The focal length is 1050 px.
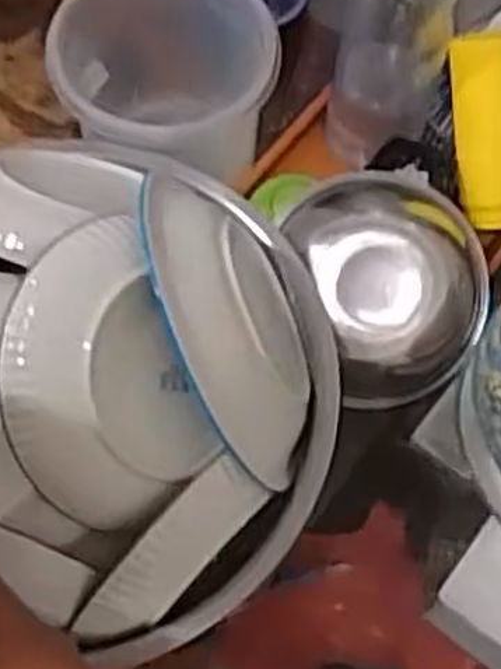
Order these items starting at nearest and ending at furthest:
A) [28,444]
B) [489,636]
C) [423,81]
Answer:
[28,444]
[489,636]
[423,81]

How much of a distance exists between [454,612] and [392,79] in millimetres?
423

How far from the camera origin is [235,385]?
0.667 meters

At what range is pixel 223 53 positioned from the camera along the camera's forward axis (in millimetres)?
919

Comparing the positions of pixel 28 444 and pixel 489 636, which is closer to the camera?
pixel 28 444

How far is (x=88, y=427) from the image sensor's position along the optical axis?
607 millimetres

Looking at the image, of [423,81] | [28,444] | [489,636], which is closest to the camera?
[28,444]

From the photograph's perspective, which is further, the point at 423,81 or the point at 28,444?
the point at 423,81

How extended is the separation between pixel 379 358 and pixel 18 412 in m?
0.296

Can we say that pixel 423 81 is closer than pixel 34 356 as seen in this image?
No

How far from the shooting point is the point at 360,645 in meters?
1.095

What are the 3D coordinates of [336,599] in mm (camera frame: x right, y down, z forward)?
(81, 249, 976)

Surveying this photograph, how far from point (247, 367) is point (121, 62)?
425 mm

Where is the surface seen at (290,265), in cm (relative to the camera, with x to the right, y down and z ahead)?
(2.9, -5.0, 76.4)

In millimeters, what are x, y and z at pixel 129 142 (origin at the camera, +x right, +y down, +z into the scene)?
(-90, -143, 791)

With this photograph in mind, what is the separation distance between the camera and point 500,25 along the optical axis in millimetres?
867

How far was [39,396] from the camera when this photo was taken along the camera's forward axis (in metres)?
0.603

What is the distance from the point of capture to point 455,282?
0.805 metres

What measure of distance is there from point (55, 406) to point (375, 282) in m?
0.273

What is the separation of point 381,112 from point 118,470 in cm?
40.7

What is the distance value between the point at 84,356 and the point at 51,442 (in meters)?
0.062

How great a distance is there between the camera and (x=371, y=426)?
85.8 cm

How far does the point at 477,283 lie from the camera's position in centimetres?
83.6
